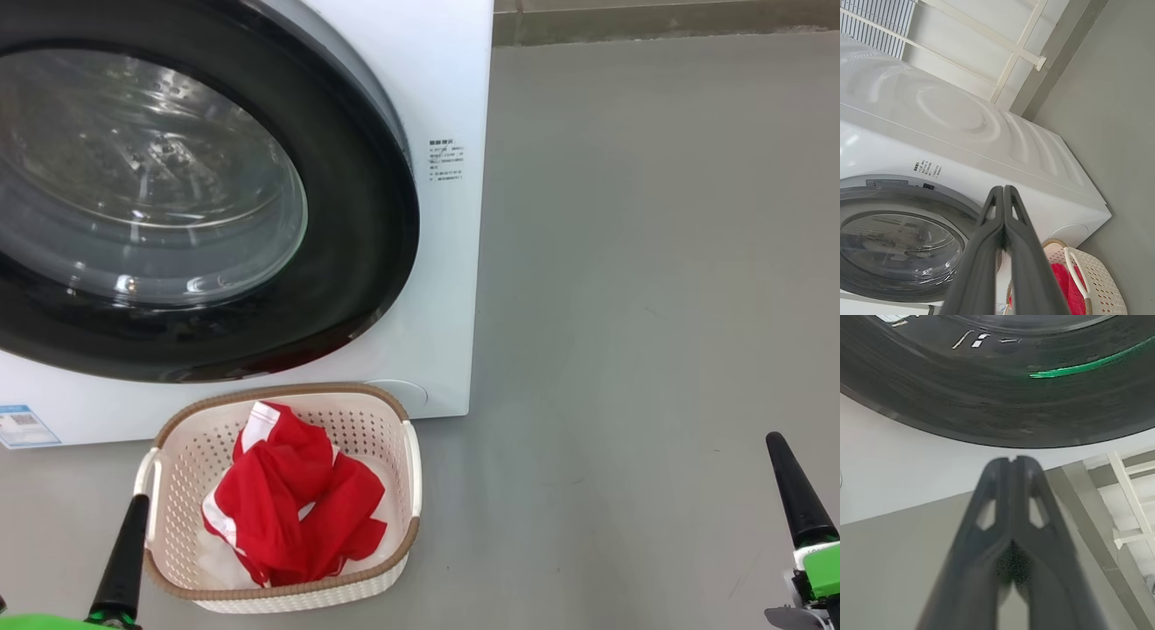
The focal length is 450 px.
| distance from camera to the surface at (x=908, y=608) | 81.8 cm |
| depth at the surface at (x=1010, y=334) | 39.0 cm |
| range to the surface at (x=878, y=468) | 49.6 cm |
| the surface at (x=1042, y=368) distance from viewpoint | 39.1 cm |
